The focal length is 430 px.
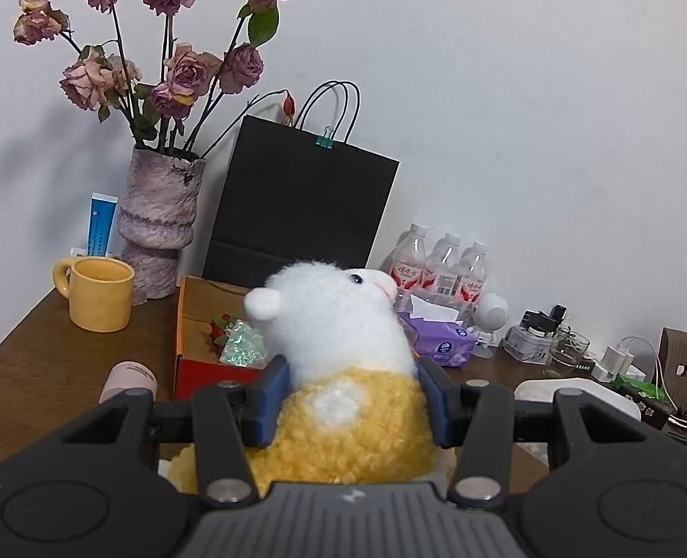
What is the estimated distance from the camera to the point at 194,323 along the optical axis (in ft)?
2.043

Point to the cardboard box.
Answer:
(188, 329)

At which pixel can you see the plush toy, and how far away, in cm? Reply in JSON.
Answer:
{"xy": [342, 352], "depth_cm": 13.6}

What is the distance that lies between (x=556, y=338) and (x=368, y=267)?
0.482 m

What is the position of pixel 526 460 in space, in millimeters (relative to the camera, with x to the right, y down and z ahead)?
(254, 257, 524)

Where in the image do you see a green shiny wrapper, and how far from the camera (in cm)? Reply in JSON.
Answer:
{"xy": [242, 346], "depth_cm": 54.4}

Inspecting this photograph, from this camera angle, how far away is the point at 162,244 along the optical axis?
0.617 m

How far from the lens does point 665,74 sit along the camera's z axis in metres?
0.812

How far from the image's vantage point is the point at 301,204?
64.6 cm

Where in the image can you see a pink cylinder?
(128,380)

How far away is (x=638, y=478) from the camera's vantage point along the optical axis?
0.054 meters

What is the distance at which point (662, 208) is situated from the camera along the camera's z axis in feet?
3.089

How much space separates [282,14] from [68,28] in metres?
0.367

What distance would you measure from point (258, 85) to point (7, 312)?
706mm

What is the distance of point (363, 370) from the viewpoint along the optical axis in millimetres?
128

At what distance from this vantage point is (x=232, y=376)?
434 mm

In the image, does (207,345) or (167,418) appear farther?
(207,345)

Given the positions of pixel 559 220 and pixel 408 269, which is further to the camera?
pixel 559 220

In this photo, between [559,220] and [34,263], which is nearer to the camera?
[34,263]

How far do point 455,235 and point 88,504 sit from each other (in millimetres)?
820

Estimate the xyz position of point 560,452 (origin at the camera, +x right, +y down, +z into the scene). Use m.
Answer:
(0.046, 0.038, 0.078)
